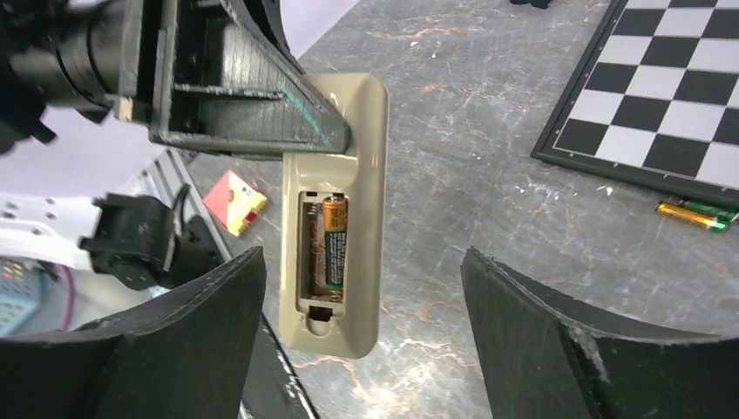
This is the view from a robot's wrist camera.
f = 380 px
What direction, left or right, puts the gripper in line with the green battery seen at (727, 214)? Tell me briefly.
Pretty sure it's right.
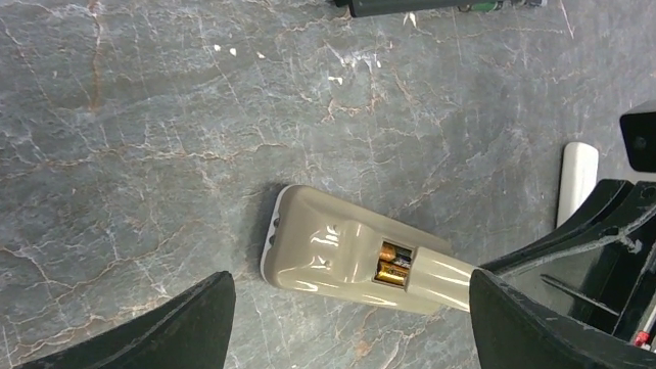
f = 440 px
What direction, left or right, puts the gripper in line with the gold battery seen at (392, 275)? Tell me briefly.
Pretty sure it's right.
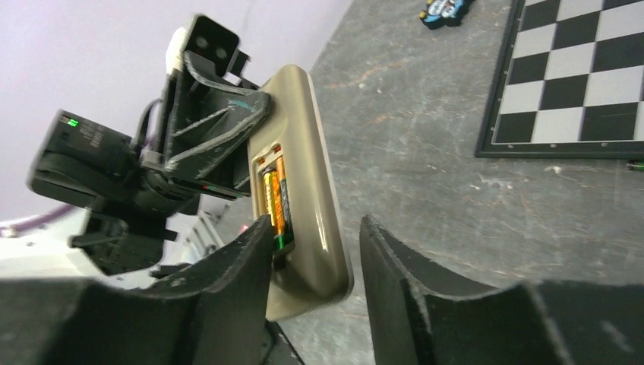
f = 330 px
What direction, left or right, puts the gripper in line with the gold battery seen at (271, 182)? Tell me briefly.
Pretty sure it's left.
